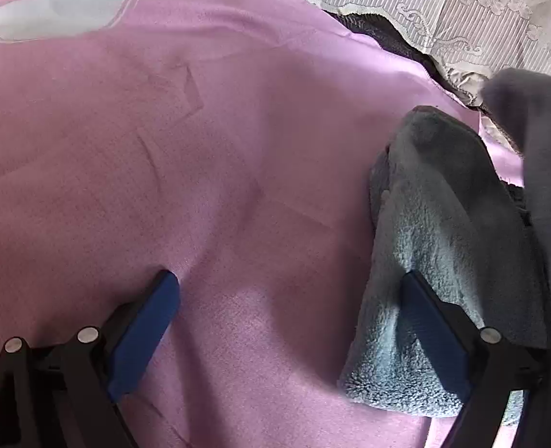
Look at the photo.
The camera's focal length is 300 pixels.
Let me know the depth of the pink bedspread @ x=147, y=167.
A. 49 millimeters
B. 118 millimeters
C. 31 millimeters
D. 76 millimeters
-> B.
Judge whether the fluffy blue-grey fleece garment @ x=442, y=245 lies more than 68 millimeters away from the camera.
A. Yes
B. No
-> A.
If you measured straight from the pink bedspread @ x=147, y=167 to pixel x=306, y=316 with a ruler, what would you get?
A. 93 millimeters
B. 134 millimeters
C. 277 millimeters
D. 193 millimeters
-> A.
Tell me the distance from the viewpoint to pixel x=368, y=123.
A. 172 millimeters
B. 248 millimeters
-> B.
